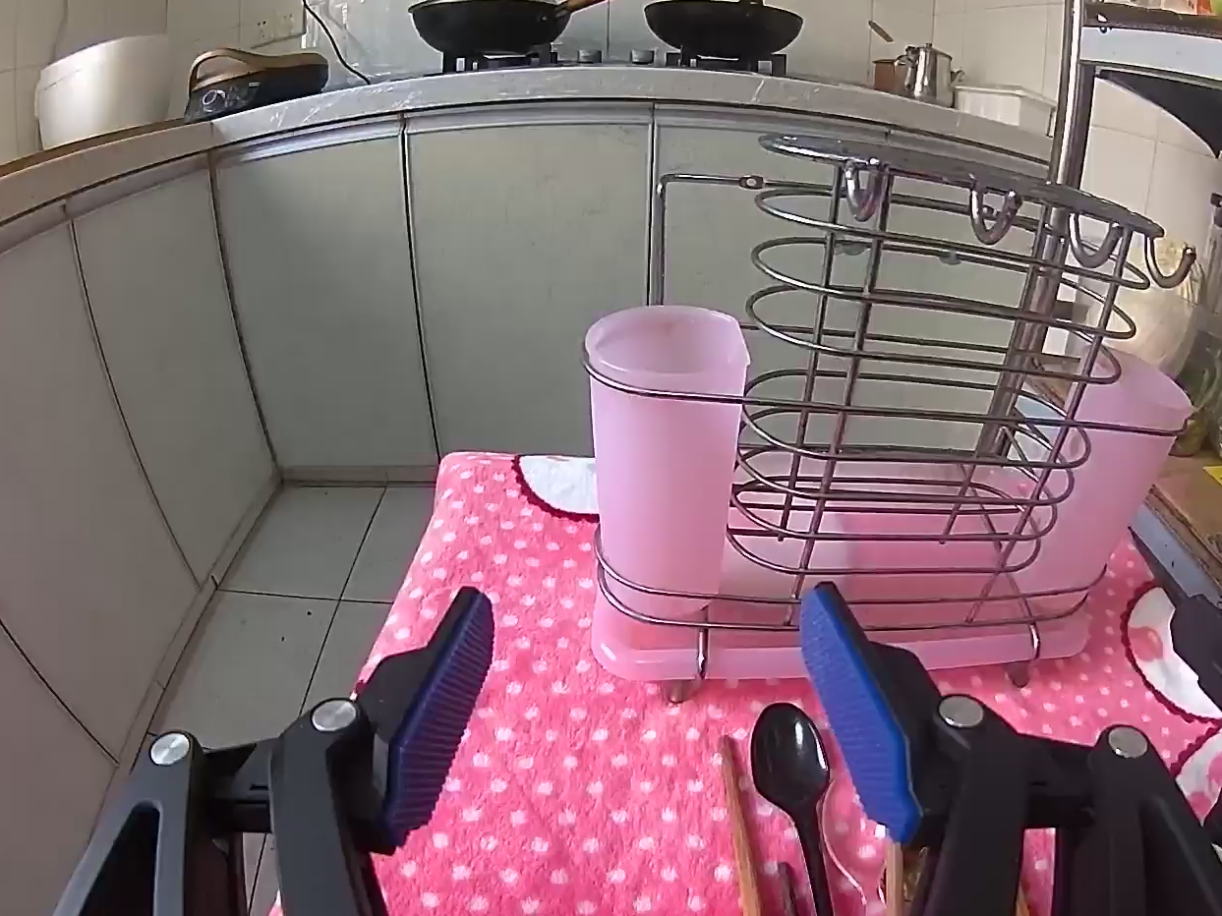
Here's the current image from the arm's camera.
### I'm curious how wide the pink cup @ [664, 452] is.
53mm

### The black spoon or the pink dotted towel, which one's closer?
the pink dotted towel

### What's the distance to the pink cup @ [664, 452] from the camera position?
214mm

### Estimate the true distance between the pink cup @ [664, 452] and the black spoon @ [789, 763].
148mm

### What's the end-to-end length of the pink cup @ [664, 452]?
135mm

